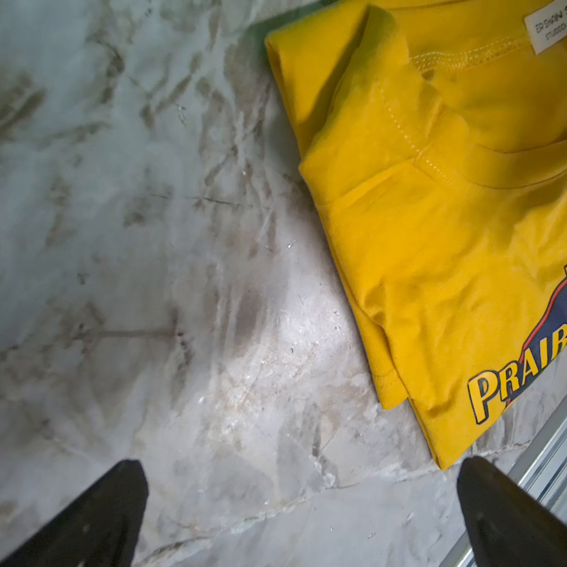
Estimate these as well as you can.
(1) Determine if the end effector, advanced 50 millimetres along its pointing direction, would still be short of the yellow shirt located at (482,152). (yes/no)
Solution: yes
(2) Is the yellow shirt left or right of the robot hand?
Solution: right
